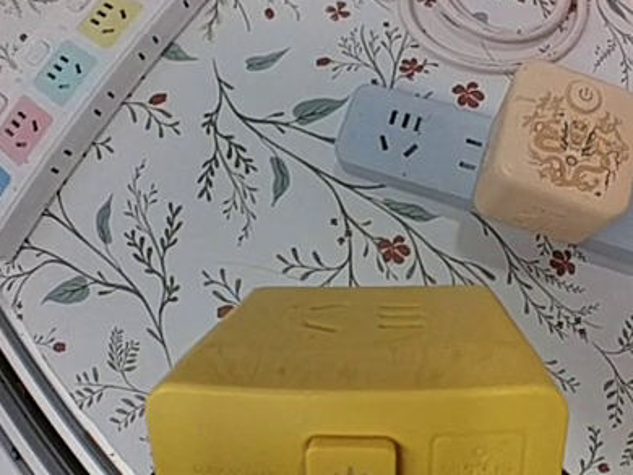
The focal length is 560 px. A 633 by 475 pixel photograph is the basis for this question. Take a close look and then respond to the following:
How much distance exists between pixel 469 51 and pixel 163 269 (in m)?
0.210

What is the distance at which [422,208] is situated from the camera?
28.1 centimetres

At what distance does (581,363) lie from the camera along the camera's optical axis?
25.4cm

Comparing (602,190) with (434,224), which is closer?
(602,190)

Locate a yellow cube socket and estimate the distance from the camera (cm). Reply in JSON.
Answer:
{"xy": [356, 414], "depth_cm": 6.9}

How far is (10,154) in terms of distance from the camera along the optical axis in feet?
0.939

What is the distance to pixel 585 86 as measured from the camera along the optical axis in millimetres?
191

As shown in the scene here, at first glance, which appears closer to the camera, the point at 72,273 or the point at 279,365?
the point at 279,365

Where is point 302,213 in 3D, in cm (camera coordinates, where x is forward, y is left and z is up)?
(28.9, 0.7, 1.3)

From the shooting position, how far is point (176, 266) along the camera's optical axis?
292 mm

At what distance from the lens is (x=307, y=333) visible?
95 millimetres

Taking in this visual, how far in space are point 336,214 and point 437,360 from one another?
20.9 cm

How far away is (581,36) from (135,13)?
0.267 metres

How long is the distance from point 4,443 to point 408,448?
0.312 m

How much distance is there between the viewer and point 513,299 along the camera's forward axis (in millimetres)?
266

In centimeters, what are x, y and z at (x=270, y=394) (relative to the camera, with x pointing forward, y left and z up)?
(7.1, 0.6, -2.1)

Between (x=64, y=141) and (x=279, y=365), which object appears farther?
(x=64, y=141)

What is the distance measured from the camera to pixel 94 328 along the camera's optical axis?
291 millimetres
